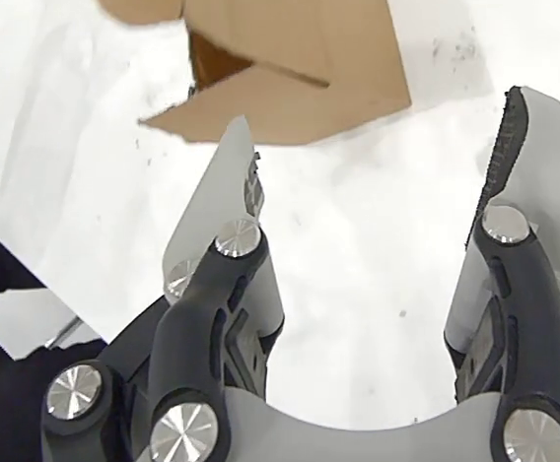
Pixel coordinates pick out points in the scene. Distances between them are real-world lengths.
- direct distance the point at <460, 234>–the point at <407, 344>: 6 cm
- camera depth of the point at <338, 442>: 7 cm
- depth to the point at <407, 344>: 26 cm
- less depth (the point at <364, 175> vs the point at <237, 277>): the point at <237, 277>
- closer one (the point at <498, 24>, the point at <430, 217>): the point at <498, 24>
- the point at <460, 234> z-depth: 23 cm
- straight-line distance the point at <430, 217> to the point at <498, 24>: 10 cm
